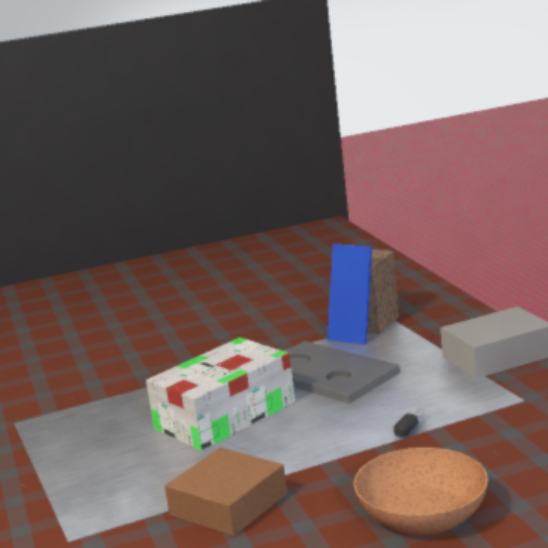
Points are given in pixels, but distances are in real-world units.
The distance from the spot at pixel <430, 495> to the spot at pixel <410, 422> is 109mm.
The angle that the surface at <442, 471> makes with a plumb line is 36 deg.
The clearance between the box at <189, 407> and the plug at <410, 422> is 117mm.
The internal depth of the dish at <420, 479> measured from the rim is 26mm.
